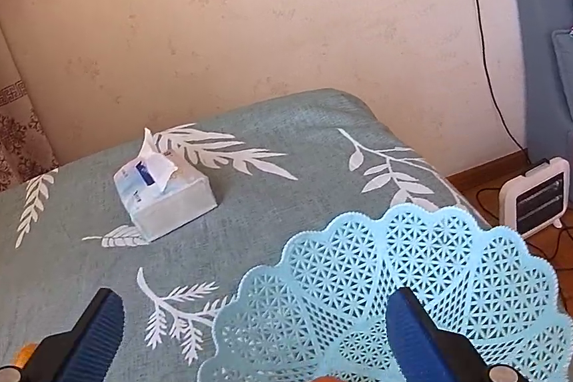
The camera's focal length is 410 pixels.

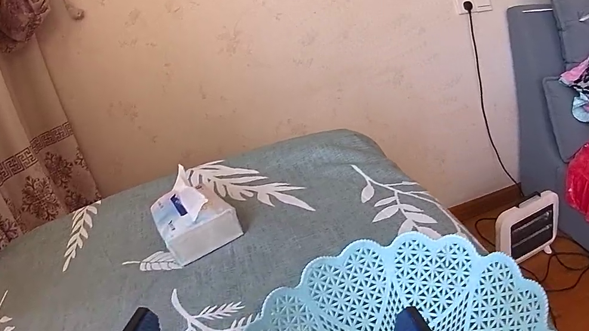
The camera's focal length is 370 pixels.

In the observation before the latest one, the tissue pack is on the left.
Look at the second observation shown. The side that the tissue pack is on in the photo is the left.
